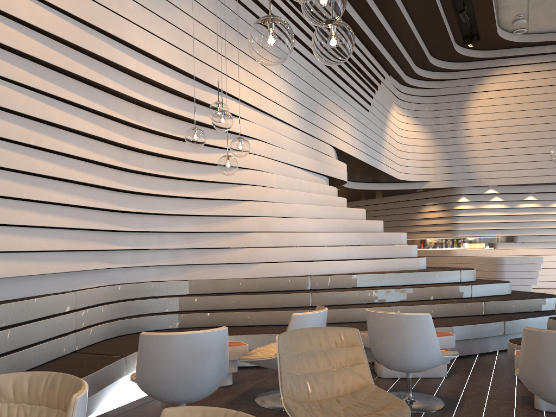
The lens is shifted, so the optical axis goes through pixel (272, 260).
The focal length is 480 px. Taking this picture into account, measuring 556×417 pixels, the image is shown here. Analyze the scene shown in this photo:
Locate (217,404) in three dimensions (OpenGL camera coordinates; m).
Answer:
(-0.44, -1.17, -3.86)

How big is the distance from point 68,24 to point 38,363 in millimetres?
2471

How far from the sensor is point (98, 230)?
4565 millimetres

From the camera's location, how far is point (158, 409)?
3786 millimetres

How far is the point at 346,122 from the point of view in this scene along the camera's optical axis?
834 cm

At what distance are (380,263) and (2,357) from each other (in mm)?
4506

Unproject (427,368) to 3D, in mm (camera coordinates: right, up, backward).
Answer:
(1173, -817, -3619)

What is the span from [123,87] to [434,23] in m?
8.18

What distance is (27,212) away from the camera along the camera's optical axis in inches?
133

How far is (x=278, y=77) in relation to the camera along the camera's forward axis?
6037 mm

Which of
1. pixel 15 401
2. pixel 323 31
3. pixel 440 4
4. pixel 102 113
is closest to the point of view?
pixel 323 31

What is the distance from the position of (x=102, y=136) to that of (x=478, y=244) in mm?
11796

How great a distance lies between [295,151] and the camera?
256 inches

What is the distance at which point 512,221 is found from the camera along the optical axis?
41.5 feet

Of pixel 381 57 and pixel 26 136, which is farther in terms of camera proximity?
pixel 381 57

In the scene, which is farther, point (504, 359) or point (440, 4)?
point (440, 4)

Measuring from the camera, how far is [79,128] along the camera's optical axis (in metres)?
3.60

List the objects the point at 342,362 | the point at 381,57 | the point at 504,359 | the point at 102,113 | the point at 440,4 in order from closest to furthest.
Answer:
the point at 342,362 < the point at 102,113 < the point at 504,359 < the point at 440,4 < the point at 381,57

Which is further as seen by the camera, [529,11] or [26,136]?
[529,11]

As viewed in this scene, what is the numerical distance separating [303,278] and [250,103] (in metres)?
2.11

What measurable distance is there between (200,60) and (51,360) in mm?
3038

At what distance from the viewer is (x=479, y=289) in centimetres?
624

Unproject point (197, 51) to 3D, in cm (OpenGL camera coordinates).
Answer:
(-71, 198, -454)
